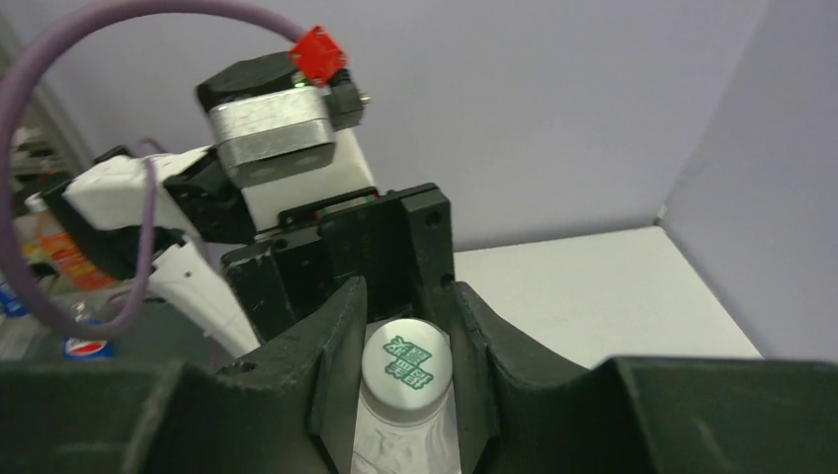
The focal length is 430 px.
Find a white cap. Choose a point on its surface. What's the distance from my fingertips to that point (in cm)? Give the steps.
Where the fingertips would meet: pixel (407, 289), depth ≈ 14.9 cm
White cap: pixel (405, 359), depth ≈ 12.9 cm
Forward = object depth - fingertip depth = 12.9 - 14.9 = -2.0 cm
Right of the fingertips ≈ 0.0 cm
Down from the fingertips ≈ 1.9 cm
Distance = sqrt(forward^2 + right^2 + down^2) = sqrt((-2.0)^2 + 0.0^2 + 1.9^2) = 2.8 cm
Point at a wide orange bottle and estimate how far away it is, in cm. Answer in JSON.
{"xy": [65, 257], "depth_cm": 74.8}
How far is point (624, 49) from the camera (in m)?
0.637
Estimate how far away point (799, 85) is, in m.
0.605
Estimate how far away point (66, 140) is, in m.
0.572
